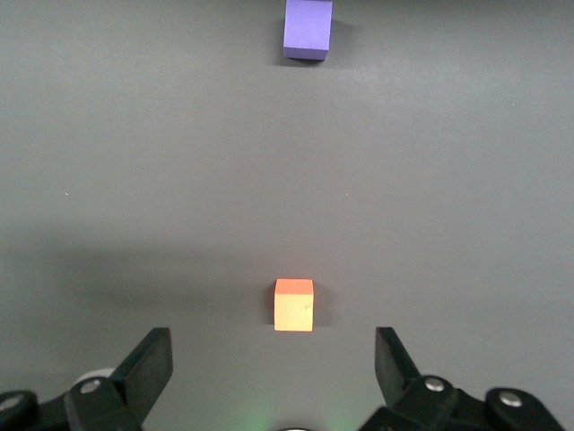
Q: Which one is less deep in the scene, the purple block @ (308, 17) or the orange block @ (293, 294)?
A: The purple block
Q: how wide would u say the orange block @ (293, 294) is
A: 2.3 inches
